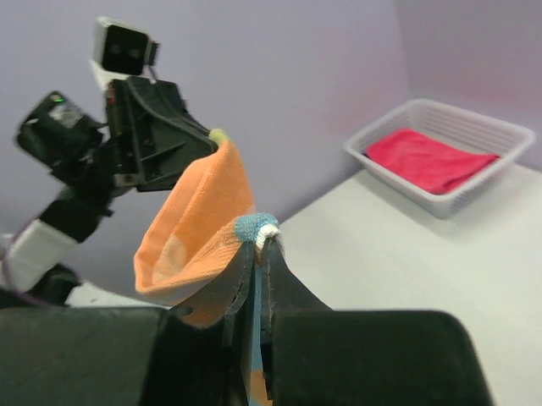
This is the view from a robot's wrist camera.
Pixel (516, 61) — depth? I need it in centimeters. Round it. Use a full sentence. Pixel (516, 61) sits 62 cm from the camera.
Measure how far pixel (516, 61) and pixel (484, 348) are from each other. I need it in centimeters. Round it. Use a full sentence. Pixel (516, 61) and pixel (484, 348) are 52 cm apart.
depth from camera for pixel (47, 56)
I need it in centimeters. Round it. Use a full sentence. Looking through the camera, pixel (47, 56) is about 58 cm away.
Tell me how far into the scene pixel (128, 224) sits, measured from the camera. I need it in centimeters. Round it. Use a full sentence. From where the picture was taken, pixel (128, 224) is about 78 cm away.
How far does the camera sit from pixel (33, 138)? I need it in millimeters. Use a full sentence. Measured from the camera, pixel (33, 138) is 335 mm away.
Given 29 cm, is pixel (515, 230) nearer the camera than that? Nope
